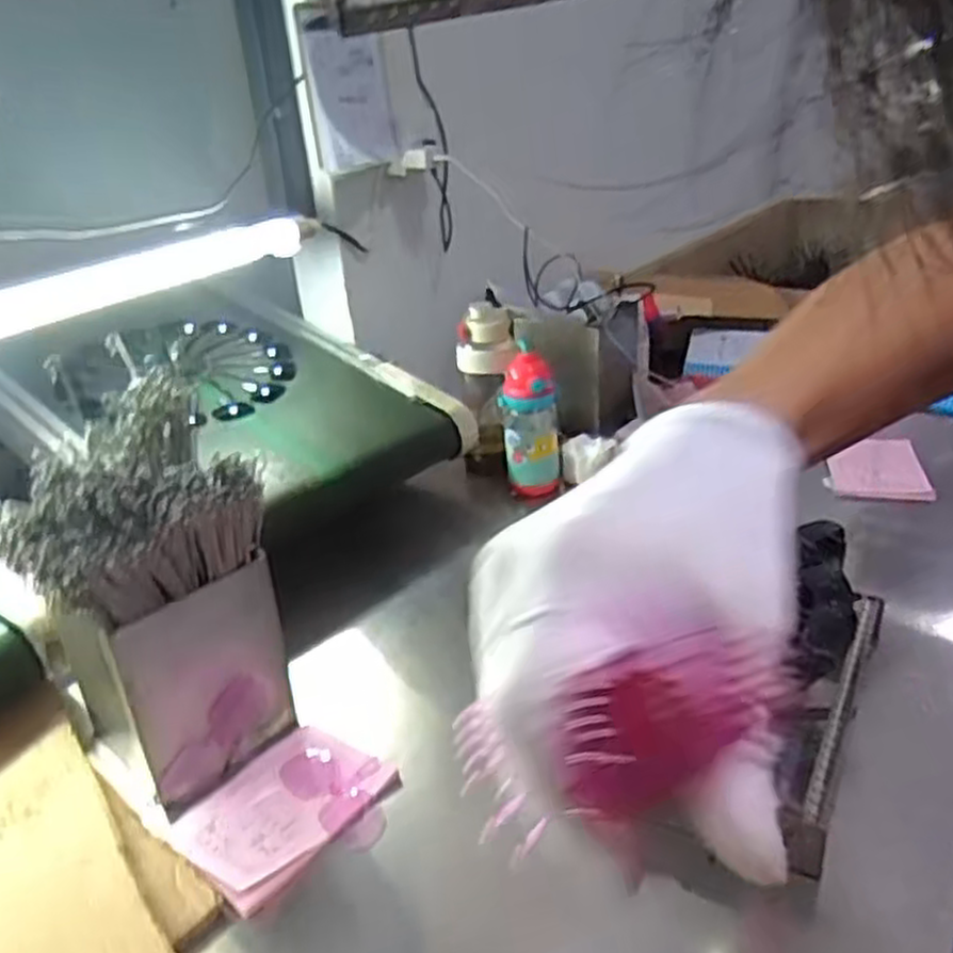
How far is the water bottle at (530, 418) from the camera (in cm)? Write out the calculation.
Endpoints: (522, 339), (535, 498)
Physical span ≈ 23.2 cm
Span in the image = √((535 − 522)² + (498 − 339)²) = 160 px
Focal length ≈ 840 px
Depth = focal length × physical span ÷ span in the image = 840 × 23.2 ÷ 160 = 121.8 cm
